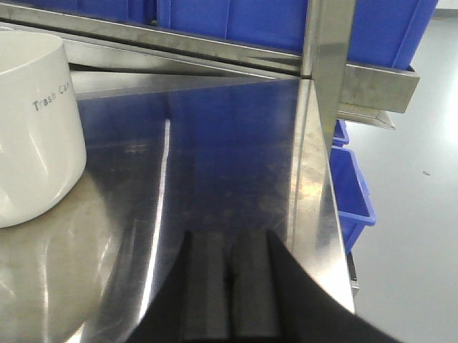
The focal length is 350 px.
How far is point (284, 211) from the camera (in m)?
0.295
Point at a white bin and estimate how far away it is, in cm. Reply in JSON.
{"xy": [32, 136], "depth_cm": 25.2}
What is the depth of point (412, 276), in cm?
122.9
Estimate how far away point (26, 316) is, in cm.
21.5
